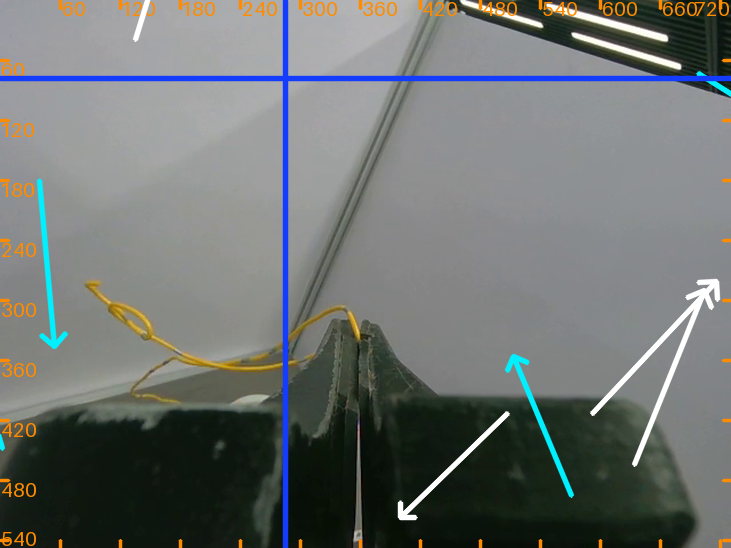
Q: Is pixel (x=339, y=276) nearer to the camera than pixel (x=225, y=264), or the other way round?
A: pixel (x=225, y=264)
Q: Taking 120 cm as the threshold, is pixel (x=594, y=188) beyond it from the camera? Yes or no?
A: No.
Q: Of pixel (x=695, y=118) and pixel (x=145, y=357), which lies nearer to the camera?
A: pixel (x=695, y=118)
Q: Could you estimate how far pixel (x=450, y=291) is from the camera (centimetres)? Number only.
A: 96.3
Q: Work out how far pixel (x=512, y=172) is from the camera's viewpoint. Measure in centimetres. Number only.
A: 86.7
